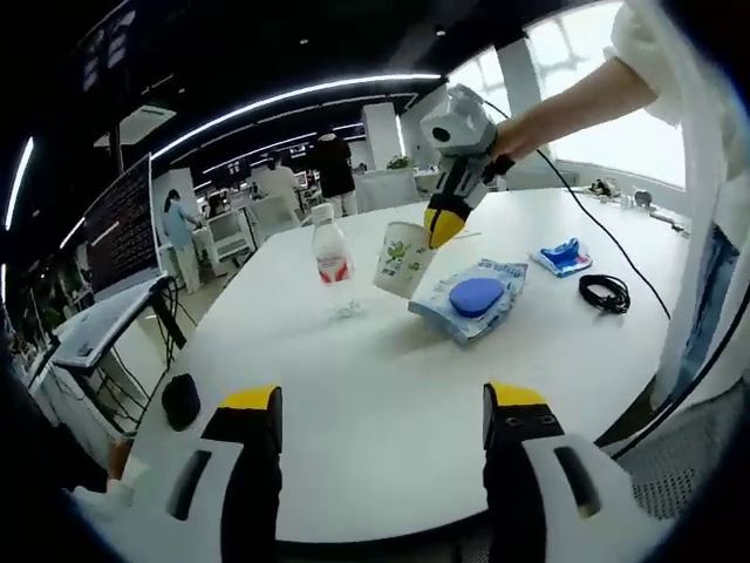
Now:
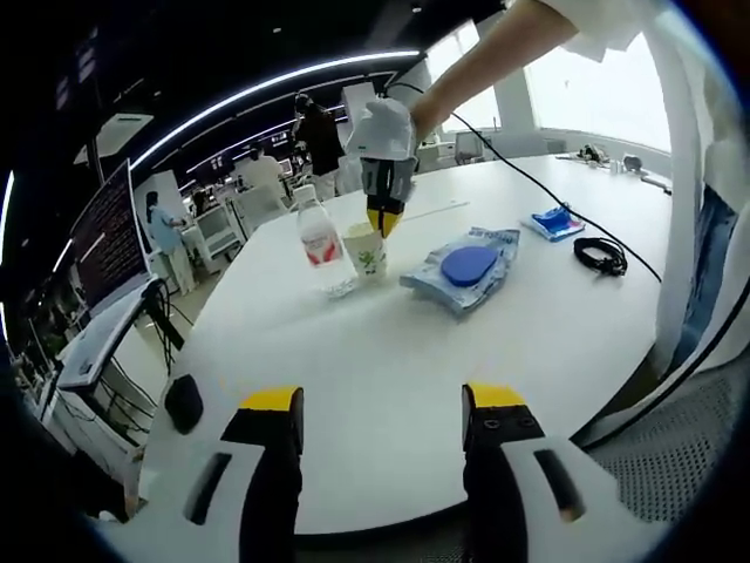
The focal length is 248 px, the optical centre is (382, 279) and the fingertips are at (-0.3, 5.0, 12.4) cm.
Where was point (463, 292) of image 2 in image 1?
[468, 323]
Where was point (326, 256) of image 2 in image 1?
[338, 275]
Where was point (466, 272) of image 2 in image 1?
[473, 303]
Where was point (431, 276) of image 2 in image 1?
[439, 304]
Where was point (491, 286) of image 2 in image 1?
[496, 319]
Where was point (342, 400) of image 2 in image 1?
[342, 416]
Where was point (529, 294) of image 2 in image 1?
[532, 329]
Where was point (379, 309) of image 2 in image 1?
[384, 332]
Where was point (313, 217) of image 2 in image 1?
[328, 235]
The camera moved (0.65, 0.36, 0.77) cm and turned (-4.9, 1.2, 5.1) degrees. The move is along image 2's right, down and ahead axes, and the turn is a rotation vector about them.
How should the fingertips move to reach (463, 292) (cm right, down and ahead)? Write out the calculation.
In image 1: (468, 323)
Lens distortion: small
Without the rotation = (468, 323) rotated by (4.9, -1.2, -5.1) degrees = (464, 294)
Shift in y = 294 - 292 = 2 px, too small to triangulate
Depth: about 31.4 cm
Right of the camera: about 10.6 cm
Down from the camera: about 1.8 cm
Offset = (right, down, depth) - fingertips = (10.6, 1.8, 31.4) - (-0.3, 5.0, 12.4) = (10.9, -3.2, 19.0) cm
If I closed now, would that point be between the fingertips? no
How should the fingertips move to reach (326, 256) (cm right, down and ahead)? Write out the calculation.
In image 1: (338, 275)
Lens distortion: small
Without the rotation = (338, 275) rotated by (4.9, -1.2, -5.1) degrees = (331, 258)
Shift in x = 331 - 326 = 5 px, too small to triangulate
Depth: about 35.1 cm
Right of the camera: about -8.2 cm
Down from the camera: about -3.3 cm
Offset = (right, down, depth) - fingertips = (-8.2, -3.3, 35.1) - (-0.3, 5.0, 12.4) = (-7.9, -8.3, 22.7) cm
If I closed now, would that point be between the fingertips? no
